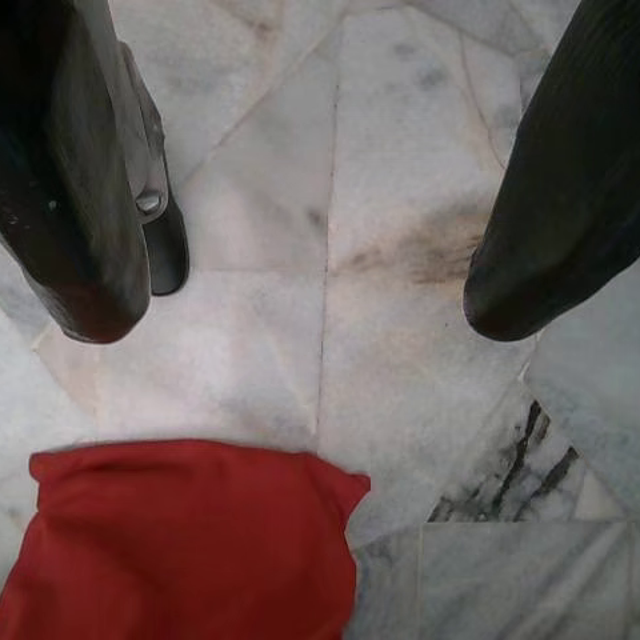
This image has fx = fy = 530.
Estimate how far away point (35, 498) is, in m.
0.618
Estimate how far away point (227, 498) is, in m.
0.566
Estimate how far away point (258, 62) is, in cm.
61.5
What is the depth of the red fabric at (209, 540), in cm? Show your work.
True span: about 33.2 cm
Edges: (24, 540), (344, 540)
Span in pixels = 344 - 24 = 320 px
Depth = focal length * true span / span in pixels = 530 * 33.2 / 320 = 55.0 cm
